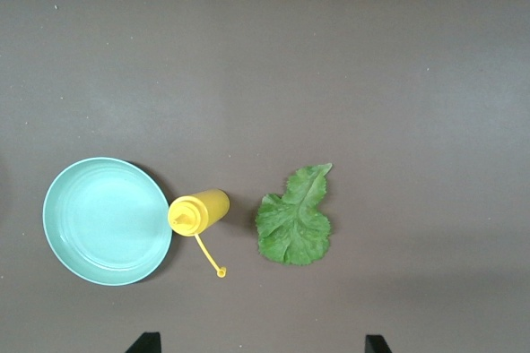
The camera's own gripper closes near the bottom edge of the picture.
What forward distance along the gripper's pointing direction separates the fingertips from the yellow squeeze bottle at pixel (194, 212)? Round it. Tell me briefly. Around 0.23 m forward.
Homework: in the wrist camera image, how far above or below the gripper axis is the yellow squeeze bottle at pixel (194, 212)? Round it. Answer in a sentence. Move 0.04 m up.
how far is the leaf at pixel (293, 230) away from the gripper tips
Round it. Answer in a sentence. The fingertips are 0.38 m from the leaf at pixel (293, 230).
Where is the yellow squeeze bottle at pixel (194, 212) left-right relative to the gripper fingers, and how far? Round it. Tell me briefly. Roughly 0.09 m to the left.
